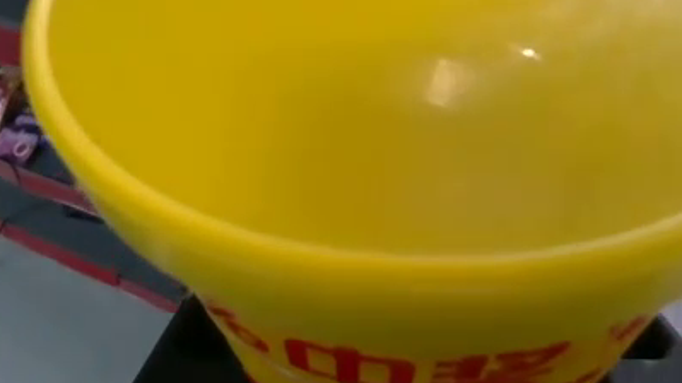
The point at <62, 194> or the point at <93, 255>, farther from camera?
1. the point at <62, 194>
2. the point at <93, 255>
2
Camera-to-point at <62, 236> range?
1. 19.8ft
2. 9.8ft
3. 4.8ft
3
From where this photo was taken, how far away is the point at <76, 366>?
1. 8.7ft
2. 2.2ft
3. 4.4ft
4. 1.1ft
3
